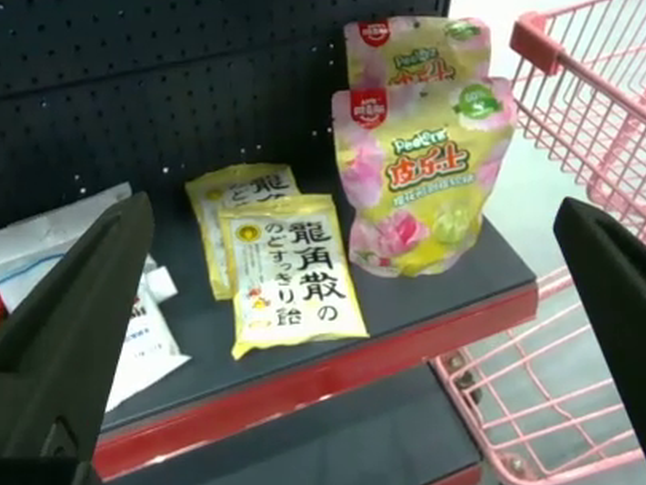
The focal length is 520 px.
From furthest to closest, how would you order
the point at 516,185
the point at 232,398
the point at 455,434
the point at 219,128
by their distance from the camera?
the point at 516,185 → the point at 455,434 → the point at 219,128 → the point at 232,398

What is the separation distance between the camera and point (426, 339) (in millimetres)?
550

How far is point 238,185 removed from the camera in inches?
25.25

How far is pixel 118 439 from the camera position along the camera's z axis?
458 millimetres

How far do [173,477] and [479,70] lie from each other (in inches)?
28.47

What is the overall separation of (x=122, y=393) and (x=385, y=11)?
49.0cm

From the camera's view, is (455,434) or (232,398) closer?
(232,398)

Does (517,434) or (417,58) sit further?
(517,434)

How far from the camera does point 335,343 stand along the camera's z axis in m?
0.517

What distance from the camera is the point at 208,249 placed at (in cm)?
58.0

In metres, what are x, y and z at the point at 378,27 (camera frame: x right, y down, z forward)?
(0.062, -0.237, 0.579)

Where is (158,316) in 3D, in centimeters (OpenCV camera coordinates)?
(-15.8, 7.2, 50.4)

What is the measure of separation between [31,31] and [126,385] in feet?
1.119

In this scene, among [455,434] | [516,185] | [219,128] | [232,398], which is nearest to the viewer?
[232,398]

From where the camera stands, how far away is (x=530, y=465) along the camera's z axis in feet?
2.928

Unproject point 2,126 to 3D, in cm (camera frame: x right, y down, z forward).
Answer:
(-32.9, -11.8, 53.1)

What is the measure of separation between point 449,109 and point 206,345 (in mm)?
323

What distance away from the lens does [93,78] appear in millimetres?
536

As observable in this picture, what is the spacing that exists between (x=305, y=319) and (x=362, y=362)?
2.94 inches

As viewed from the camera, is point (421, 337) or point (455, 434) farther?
point (455, 434)

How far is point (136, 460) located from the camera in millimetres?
469

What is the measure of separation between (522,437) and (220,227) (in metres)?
0.691

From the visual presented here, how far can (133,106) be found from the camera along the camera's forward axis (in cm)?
57.1
